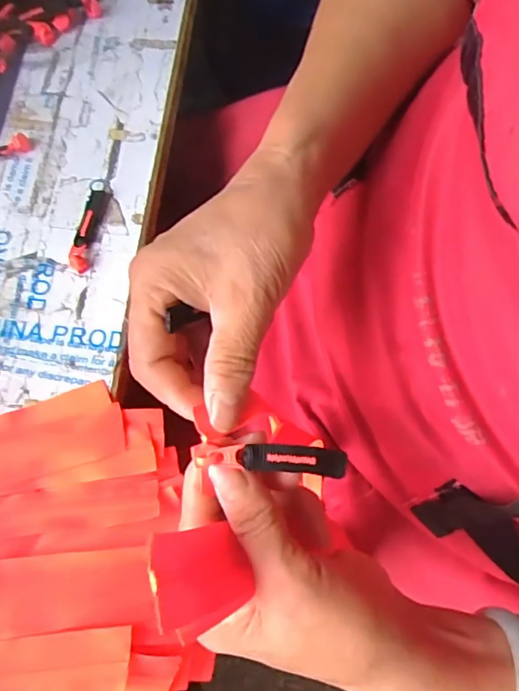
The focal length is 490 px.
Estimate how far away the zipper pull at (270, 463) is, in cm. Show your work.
Opposite edges: (192, 452), (346, 463)
Real span ≈ 6.7 cm
Span in the image = √((346 − 192)² + (463 − 452)²) = 154 px
Depth = focal length × real span ÷ span in the image = 490 × 6.7 ÷ 154 = 21.3 cm
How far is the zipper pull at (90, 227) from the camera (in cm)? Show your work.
Opposite edges: (103, 181), (76, 272)
Real span ≈ 6.9 cm
Span in the image = √((103 − 76)² + (272 − 181)²) = 95 px
Depth = focal length × real span ÷ span in the image = 490 × 6.9 ÷ 95 = 35.6 cm
